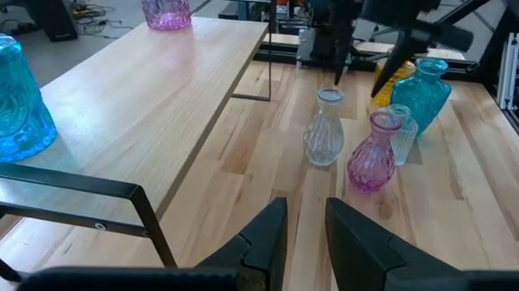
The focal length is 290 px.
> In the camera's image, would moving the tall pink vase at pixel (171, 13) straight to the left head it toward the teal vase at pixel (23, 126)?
yes
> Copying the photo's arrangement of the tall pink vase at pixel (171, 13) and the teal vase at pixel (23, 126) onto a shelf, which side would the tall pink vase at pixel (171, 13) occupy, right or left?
right
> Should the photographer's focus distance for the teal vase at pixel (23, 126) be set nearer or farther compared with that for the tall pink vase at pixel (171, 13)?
nearer
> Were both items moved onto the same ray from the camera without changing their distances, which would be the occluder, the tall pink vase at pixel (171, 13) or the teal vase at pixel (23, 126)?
the teal vase
